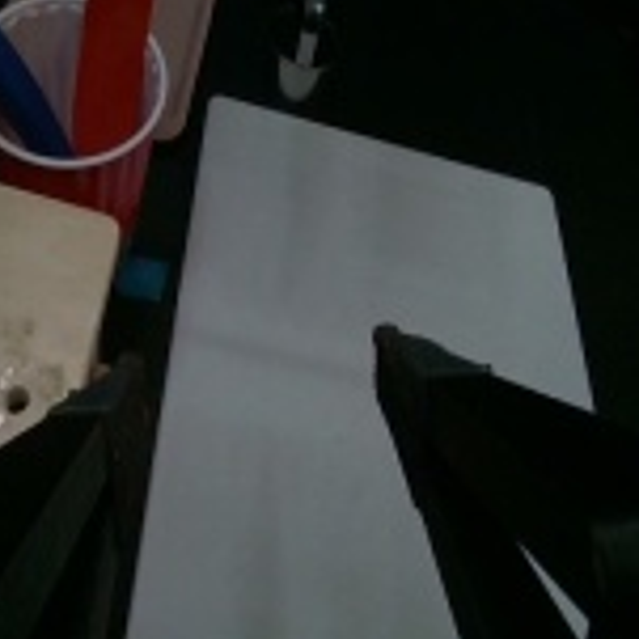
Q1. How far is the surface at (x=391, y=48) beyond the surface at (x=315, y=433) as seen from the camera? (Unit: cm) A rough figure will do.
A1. approximately 15 centimeters

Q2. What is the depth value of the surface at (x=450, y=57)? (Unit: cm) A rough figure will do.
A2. approximately 49 centimeters

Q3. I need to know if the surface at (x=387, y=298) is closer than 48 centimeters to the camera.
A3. yes

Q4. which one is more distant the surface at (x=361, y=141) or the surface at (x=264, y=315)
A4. the surface at (x=361, y=141)

